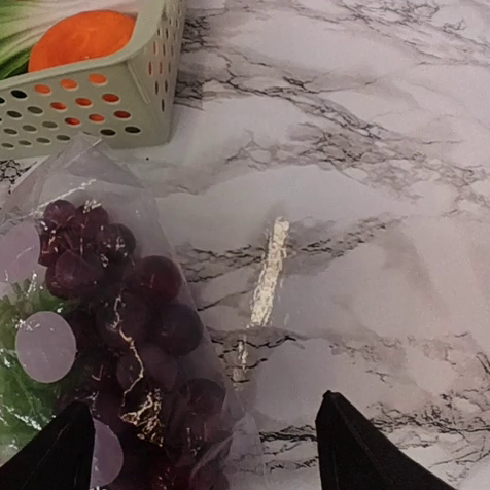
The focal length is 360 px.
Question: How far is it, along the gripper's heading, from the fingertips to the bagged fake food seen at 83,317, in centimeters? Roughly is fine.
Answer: 3cm

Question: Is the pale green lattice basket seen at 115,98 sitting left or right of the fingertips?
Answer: Left

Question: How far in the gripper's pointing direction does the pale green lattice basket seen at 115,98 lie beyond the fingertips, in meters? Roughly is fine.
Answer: 0.11m

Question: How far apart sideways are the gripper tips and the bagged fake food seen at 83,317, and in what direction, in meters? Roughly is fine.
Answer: Left 0.04m

